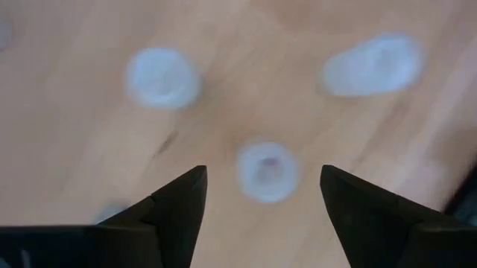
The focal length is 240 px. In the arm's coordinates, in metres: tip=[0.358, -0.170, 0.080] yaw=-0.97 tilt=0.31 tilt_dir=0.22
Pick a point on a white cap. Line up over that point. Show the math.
White cap: at (162, 78)
Spot straight below the gripper: (241, 154)
Gap right in the image ≈ -0.047 m
Gap up in the image ≈ 0.048 m
Image right, in the arm's axes = (cos(yaw), sin(yaw)) = (cos(-0.97), sin(-0.97)) = (0.565, -0.825)
Image up, in the arm's axes = (-sin(yaw), cos(yaw)) = (0.825, 0.565)
Move = gap right × image right + gap up × image up = -0.047 × (0.565, -0.825) + 0.048 × (0.825, 0.565) = (0.013, 0.066) m
Goal = tip + move = (0.358, -0.170) + (0.013, 0.066) = (0.371, -0.104) m
Length of the move = √(0.013² + 0.066²) = 0.067 m
Lined up before the move (within 0.02 m)? 0.067 ≥ 0.02, so no
